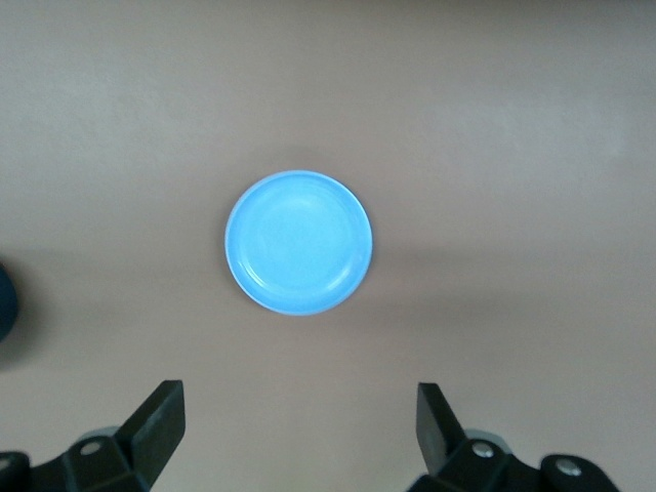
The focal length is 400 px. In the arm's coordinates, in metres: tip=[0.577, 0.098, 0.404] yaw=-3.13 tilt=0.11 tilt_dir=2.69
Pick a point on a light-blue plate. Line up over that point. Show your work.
Light-blue plate: pixel (299, 243)
Going straight down, the gripper lands at: (291, 244)
Offset right in the picture: about 0.012 m
Offset up in the picture: about 0.001 m
Picture right, in the arm's axes = (cos(yaw), sin(yaw)) = (cos(-3.13), sin(-3.13)) = (-1.000, -0.012)
Picture up, in the arm's axes = (-sin(yaw), cos(yaw)) = (0.012, -1.000)
Move = offset right * picture right + offset up * picture up = 0.012 * (-1.000, -0.012) + 0.001 * (0.012, -1.000) = (-0.012, -0.001) m
Target = tip + move = (0.577, 0.098) + (-0.012, -0.001) = (0.565, 0.097) m
Distance to move = sqrt((-0.012)^2 + (-0.001)^2) = 0.012 m
Lined up already (within 0.02 m)? 0.012 < 0.02, so yes
